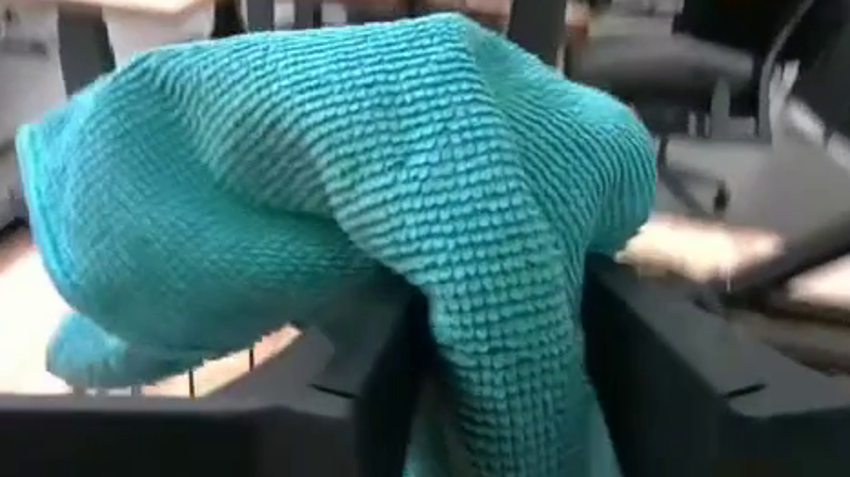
Depth of the teal towel seen at (344, 175) from the viewer? Answer in m.
Answer:
0.087
Say whether I should move up or down, in my camera's view, to point at the teal towel seen at (344, 175).
Answer:
up
In the left-right direction, how far is the teal towel seen at (344, 175) from the fingers? Answer in m. Count right as positive.
Answer:
-0.026
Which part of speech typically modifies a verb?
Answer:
An adverb typically modifies a verb.
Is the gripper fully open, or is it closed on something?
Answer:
The gripper is closed on a piece of cloth.
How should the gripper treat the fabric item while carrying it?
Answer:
Hold firmly and avoid snagging it.
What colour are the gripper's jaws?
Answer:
The gripper's jaws are black or dark grey.
